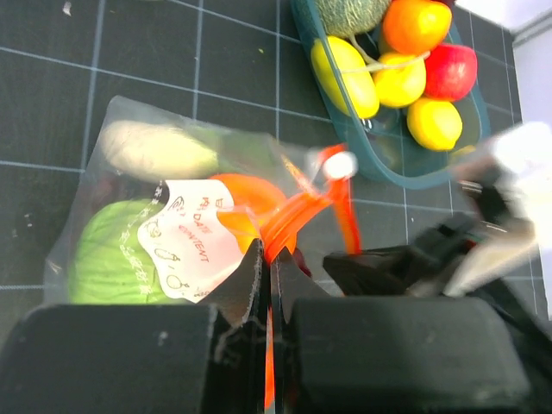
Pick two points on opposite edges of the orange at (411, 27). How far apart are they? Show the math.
Actual span ≈ 8.0 cm
Edges: (382, 27), (448, 27)
Span in the image = 448 − 382 = 66 px
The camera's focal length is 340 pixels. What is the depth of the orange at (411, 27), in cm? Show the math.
Distance = focal length × actual span ÷ span in the image = 340 × 8.0 ÷ 66 = 41.2 cm
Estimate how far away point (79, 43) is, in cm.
33.9
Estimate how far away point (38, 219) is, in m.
0.301
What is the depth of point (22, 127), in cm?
30.7
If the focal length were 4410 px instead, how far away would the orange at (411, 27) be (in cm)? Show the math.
Distance = focal length × actual span ÷ span in the image = 4410 × 8.0 ÷ 66 = 534.5 cm
